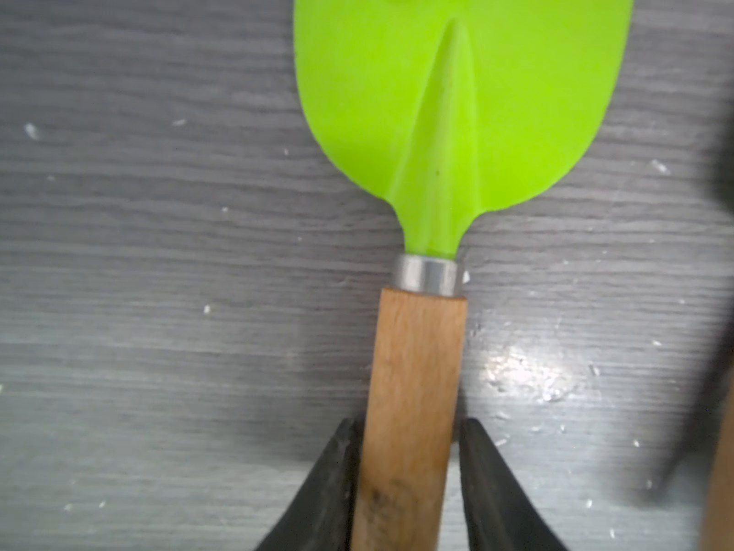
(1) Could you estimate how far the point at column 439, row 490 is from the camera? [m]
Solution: About 0.070 m.
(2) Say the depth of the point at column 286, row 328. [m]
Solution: About 0.090 m.
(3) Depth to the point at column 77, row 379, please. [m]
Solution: About 0.099 m.
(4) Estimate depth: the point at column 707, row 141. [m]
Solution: About 0.067 m.
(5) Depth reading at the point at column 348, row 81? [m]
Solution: About 0.067 m.
